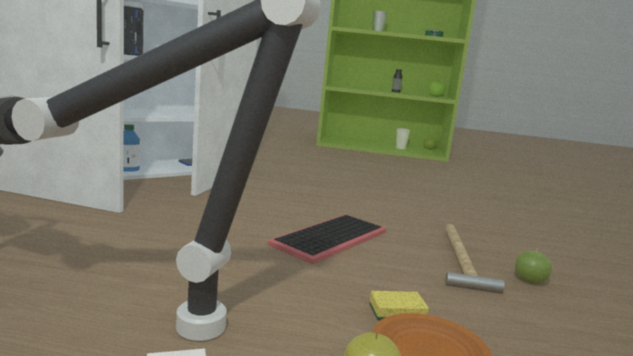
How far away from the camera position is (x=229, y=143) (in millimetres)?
631

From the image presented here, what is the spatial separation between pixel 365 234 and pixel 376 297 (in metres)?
0.339

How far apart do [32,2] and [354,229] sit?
921 mm

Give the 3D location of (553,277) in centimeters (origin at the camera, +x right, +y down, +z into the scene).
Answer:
(52.6, 22.0, 106.1)

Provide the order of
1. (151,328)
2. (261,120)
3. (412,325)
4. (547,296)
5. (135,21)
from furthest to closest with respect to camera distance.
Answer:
(135,21)
(547,296)
(412,325)
(151,328)
(261,120)

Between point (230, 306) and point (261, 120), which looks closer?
point (261, 120)

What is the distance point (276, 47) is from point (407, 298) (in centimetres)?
49.5

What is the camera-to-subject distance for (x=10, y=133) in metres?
0.691

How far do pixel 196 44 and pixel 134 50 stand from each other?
93.8 cm

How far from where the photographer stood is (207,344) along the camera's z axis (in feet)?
2.281

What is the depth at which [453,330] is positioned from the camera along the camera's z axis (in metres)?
0.777

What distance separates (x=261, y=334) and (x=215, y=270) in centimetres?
12.7

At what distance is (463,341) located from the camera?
753 mm

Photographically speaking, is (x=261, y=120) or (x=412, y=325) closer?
(x=261, y=120)

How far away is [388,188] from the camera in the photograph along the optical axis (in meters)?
1.677

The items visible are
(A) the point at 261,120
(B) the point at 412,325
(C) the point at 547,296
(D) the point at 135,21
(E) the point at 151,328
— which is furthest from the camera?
(D) the point at 135,21

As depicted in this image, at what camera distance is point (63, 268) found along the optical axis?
87.2 centimetres

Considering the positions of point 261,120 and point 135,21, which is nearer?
point 261,120

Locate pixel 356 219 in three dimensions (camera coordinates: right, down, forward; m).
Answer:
(0.105, 0.109, 1.259)

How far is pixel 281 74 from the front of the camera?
60.3cm

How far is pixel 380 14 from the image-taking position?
7.364ft

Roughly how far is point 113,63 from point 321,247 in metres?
0.628

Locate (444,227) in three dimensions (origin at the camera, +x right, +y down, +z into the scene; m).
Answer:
(0.355, 0.136, 1.324)
